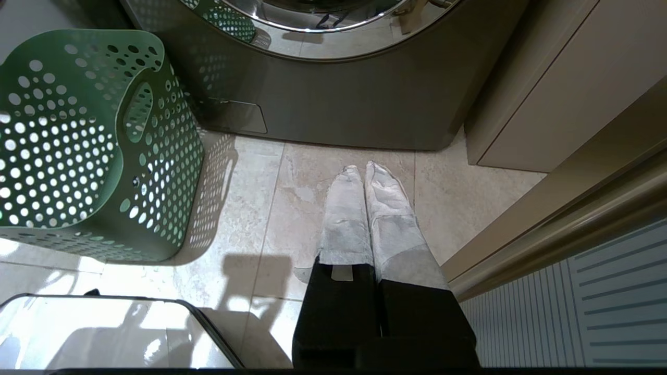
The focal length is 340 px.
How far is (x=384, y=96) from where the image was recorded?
66.5 cm

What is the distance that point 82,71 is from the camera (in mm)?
673

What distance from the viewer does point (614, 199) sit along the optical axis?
0.208 m

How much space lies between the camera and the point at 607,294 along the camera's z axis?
22.4 centimetres

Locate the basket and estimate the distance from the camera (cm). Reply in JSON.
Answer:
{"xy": [78, 140], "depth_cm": 71.1}

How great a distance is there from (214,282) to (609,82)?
2.675ft

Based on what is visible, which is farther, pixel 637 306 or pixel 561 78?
pixel 561 78

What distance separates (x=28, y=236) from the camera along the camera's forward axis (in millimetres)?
494

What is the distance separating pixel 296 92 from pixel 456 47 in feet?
1.019

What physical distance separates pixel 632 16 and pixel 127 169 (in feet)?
2.420

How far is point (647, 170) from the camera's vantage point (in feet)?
0.622

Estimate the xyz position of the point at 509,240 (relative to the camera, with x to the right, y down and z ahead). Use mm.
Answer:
(200, 60, 384)

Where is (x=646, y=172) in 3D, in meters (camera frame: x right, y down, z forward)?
(0.177, -0.009, 0.189)

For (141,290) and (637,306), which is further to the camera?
(141,290)

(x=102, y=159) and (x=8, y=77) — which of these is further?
(x=102, y=159)

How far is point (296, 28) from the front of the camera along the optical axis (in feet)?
1.759

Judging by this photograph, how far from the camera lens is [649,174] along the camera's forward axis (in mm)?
186

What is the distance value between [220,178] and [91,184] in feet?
0.912
